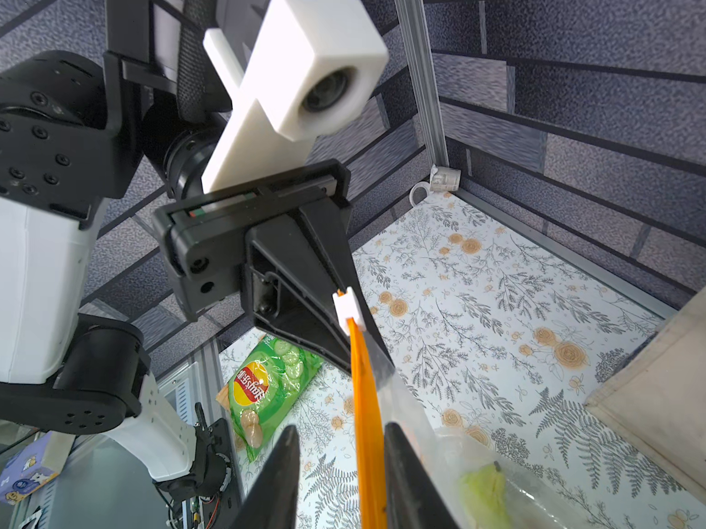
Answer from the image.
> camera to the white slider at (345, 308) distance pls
~4.8in.
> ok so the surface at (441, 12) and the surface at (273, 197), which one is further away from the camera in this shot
The surface at (441, 12).
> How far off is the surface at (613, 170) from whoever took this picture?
~18.9in.
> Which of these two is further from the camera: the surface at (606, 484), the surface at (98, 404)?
The surface at (606, 484).
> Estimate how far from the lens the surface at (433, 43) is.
~24.1in.
